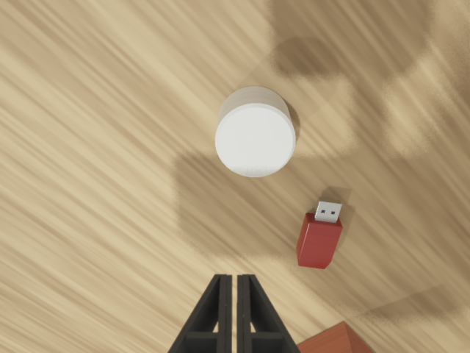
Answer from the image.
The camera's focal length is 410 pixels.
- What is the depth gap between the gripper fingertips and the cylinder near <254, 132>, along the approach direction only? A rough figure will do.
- Around 8 centimeters
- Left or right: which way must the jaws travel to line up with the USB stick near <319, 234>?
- Right
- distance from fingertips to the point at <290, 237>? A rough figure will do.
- Around 13 centimeters
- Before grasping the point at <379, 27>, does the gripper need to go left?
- No
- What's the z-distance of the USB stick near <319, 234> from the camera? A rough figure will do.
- Around 21 centimeters
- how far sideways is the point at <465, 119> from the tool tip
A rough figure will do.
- 11 centimeters to the right
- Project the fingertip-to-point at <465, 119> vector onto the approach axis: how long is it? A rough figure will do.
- Around 11 centimeters
